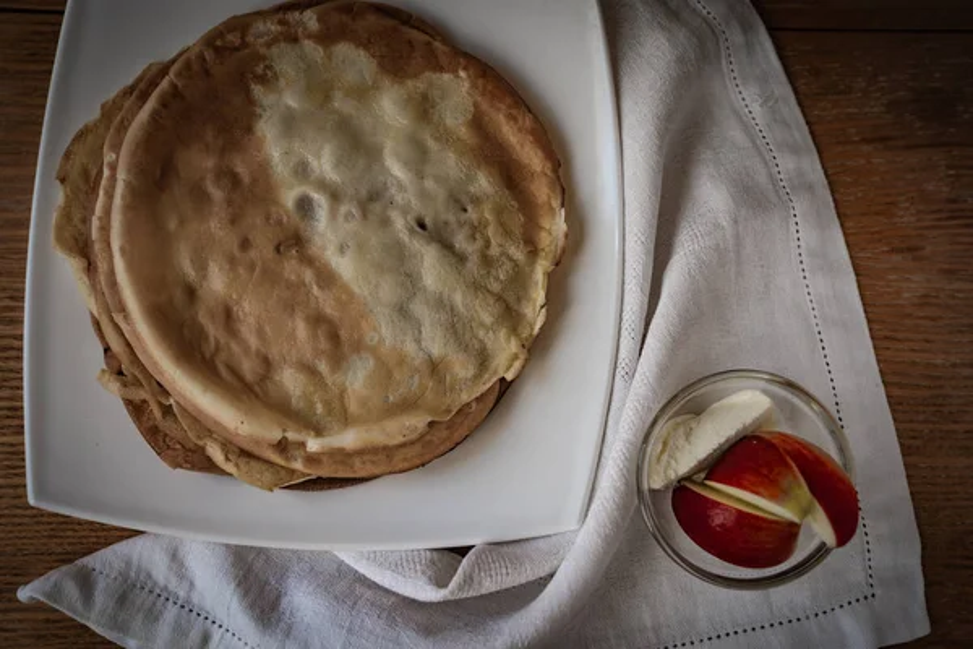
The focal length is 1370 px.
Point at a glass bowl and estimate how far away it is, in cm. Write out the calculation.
Pixel: (787, 421)
Endpoints: (702, 580), (777, 375)
Size in the image = sqrt((777 - 702)^2 + (580 - 375)^2) = 218 px
Physical size ≈ 10.2 cm
Distance from the camera = focal length * physical size / size in the image = 1370 * 10.2 / 218 = 64.1 cm
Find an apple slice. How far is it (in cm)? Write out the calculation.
Pixel: (733, 528)
Endpoints: (673, 500), (792, 554)
Size in the image = sqrt((792 - 673)^2 + (554 - 500)^2) = 131 px
Physical size ≈ 5.8 cm
Distance from the camera = focal length * physical size / size in the image = 1370 * 5.8 / 131 = 60.7 cm
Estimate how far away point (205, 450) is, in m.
0.634
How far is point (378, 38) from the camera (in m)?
0.649
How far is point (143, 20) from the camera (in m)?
0.651
